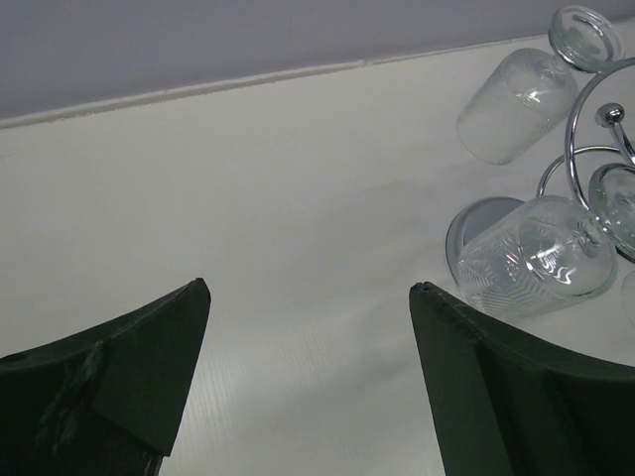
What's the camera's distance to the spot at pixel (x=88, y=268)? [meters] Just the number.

0.400

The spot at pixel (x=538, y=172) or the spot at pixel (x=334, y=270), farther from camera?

spot at pixel (x=538, y=172)

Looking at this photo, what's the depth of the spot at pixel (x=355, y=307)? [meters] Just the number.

0.418

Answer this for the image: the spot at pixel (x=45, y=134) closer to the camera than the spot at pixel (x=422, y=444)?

no

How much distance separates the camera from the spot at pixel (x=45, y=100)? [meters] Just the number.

0.453

